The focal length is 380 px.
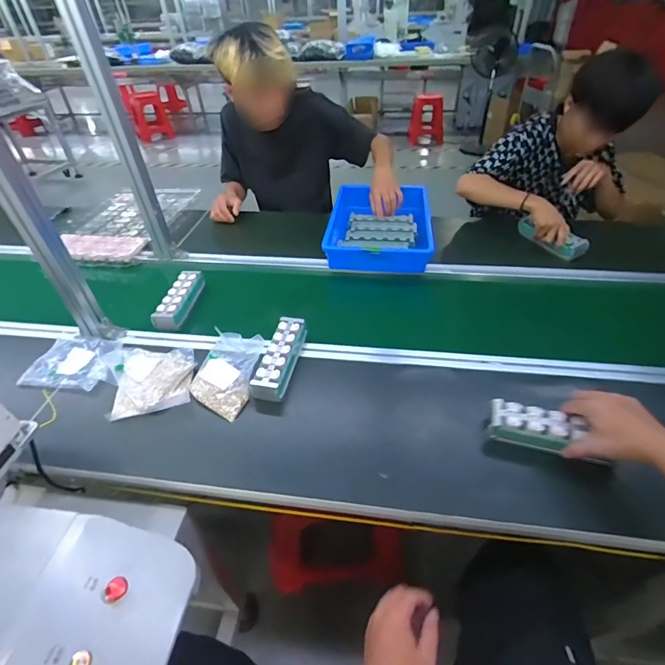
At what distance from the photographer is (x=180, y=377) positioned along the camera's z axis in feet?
2.56

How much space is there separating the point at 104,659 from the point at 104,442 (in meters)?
0.40

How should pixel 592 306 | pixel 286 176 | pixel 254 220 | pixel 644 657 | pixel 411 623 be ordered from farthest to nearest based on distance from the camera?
1. pixel 286 176
2. pixel 254 220
3. pixel 592 306
4. pixel 644 657
5. pixel 411 623

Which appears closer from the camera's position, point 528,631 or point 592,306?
point 528,631

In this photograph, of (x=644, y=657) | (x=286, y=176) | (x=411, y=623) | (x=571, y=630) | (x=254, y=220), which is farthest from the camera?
(x=286, y=176)

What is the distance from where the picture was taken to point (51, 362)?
834 millimetres

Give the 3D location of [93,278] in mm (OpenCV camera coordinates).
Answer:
(-718, -163, 1151)

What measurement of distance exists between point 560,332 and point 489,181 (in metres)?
0.60

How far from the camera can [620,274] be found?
3.486 ft

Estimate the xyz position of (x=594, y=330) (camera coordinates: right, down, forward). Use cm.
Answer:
(89.5, -0.6, 131.2)

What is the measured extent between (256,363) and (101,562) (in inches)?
14.78

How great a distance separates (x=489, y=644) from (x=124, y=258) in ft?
4.33

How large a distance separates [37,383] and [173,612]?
1.815 feet

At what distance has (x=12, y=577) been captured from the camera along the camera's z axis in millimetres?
465

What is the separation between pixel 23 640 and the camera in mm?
432

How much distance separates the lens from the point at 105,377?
71.3 centimetres

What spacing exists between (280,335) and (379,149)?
0.94 m

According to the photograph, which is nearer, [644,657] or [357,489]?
[357,489]

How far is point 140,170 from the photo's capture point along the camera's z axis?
0.99 metres

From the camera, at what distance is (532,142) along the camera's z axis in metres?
1.32

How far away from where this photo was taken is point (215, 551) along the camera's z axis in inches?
45.61

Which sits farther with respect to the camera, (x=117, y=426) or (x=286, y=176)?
(x=286, y=176)

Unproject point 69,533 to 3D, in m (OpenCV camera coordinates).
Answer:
(-0.352, 0.269, 0.514)
